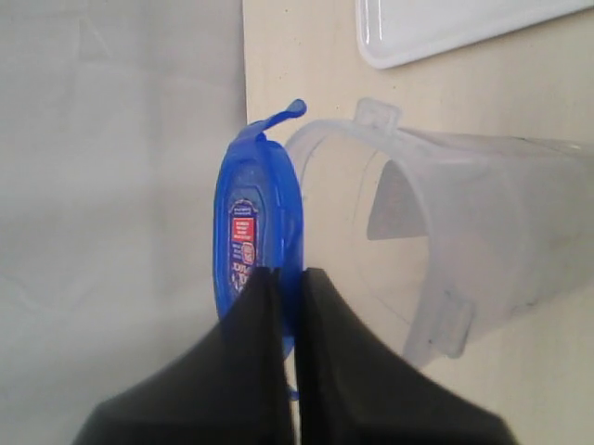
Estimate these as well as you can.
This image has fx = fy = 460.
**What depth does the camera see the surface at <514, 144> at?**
9.9 inches.

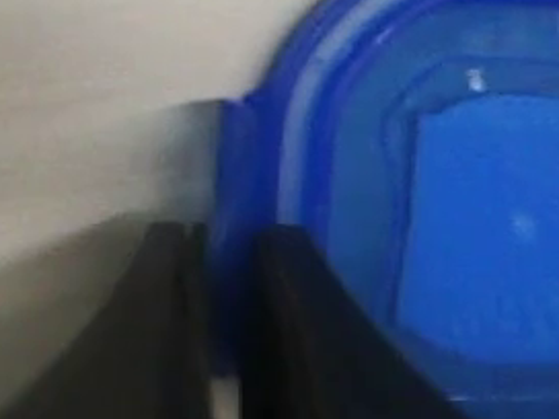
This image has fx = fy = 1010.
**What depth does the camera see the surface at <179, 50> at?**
5.2 inches.

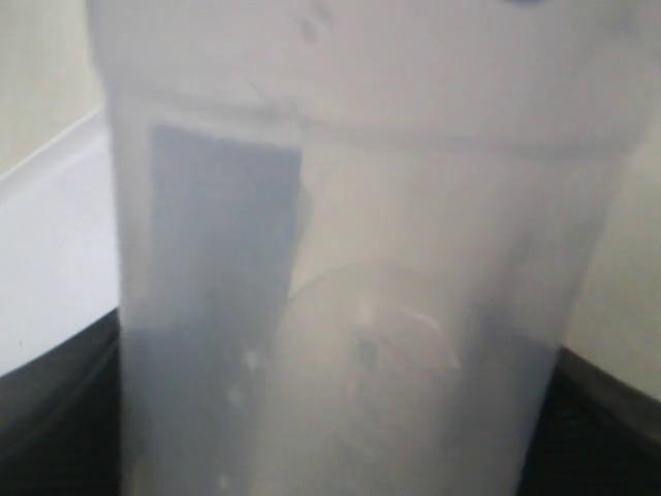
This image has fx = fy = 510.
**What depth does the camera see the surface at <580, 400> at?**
3.3 inches.

